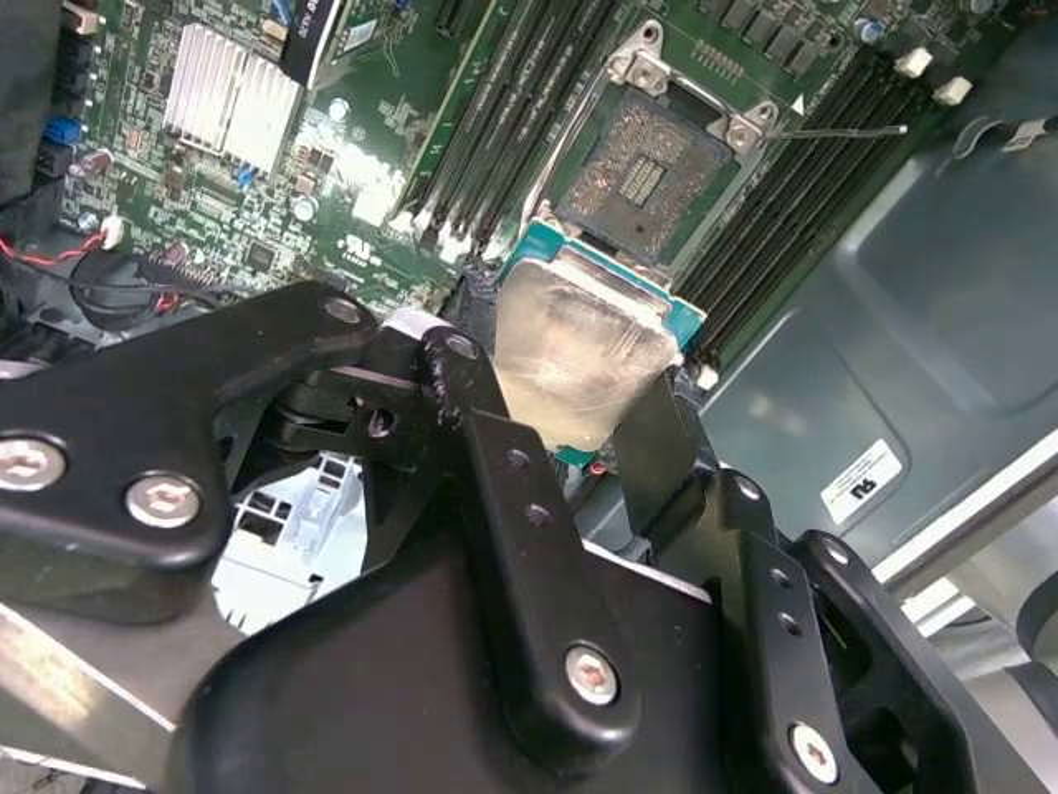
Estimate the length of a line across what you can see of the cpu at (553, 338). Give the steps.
Physical span ≈ 3.8 cm
Edge pixels: (497, 307), (642, 389)
Apparent span = √((642 - 497)² + (389 - 307)²) = 167 px
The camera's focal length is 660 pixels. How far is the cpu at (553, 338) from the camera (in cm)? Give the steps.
Distance = focal length · physical span / apparent span = 660 · 3.8 / 167 = 15.0 cm
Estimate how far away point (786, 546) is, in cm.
11.4
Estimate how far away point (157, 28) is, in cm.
24.5
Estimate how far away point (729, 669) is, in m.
0.08
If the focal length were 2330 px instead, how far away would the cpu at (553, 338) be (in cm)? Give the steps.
Distance = focal length · physical span / apparent span = 2330 · 3.8 / 167 = 53.0 cm
